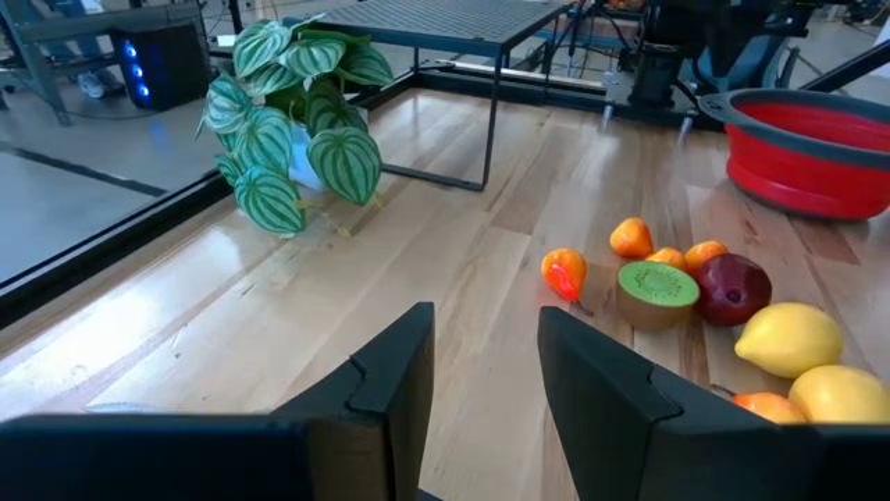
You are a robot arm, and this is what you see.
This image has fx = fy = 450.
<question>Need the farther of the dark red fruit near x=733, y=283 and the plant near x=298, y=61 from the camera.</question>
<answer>The plant</answer>
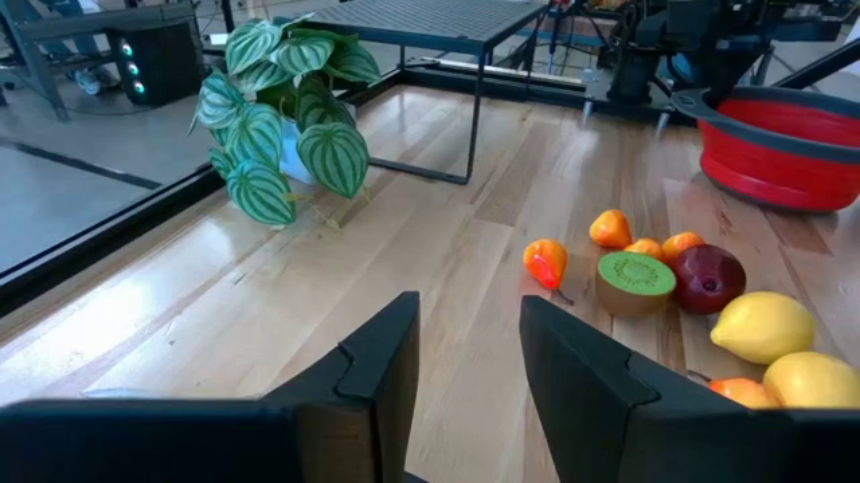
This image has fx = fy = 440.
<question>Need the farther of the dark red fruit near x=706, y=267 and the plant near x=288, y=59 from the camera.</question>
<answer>The plant</answer>
